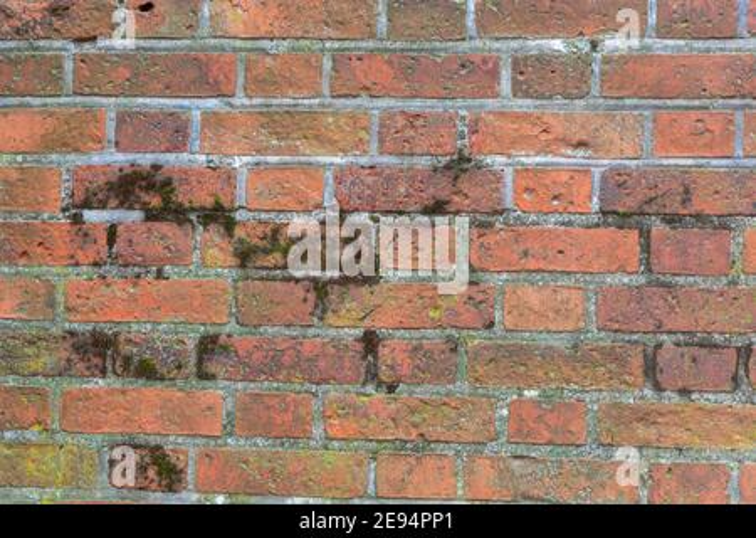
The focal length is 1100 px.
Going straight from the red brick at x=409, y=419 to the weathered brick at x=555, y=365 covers 0.19m.
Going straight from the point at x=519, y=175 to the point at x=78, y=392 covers 0.62m.
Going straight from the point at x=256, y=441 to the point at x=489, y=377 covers 0.31m.
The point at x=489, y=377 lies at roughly 1.37m from the camera.
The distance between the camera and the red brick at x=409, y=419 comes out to 1.38m.
